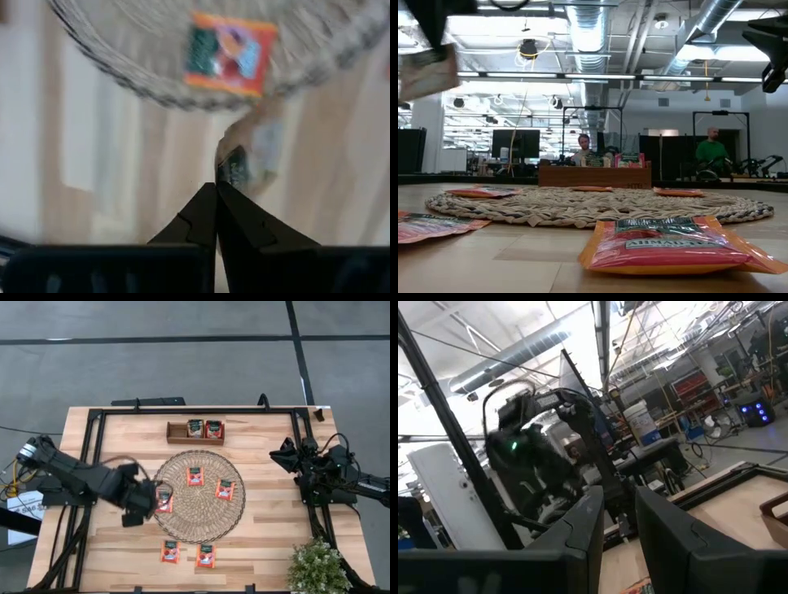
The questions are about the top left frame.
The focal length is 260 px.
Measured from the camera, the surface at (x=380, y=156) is 25.0 centimetres away.
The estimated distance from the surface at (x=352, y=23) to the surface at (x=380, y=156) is 12.5 centimetres.
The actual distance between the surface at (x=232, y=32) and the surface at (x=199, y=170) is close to 14.3 centimetres.
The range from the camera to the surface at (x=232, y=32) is 24.7 centimetres.
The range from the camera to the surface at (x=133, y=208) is 31.8 centimetres.
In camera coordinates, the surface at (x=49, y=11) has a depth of 28.1 centimetres.
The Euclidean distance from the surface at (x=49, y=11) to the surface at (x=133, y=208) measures 23.8 centimetres.
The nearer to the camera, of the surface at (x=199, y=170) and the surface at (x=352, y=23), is the surface at (x=352, y=23).
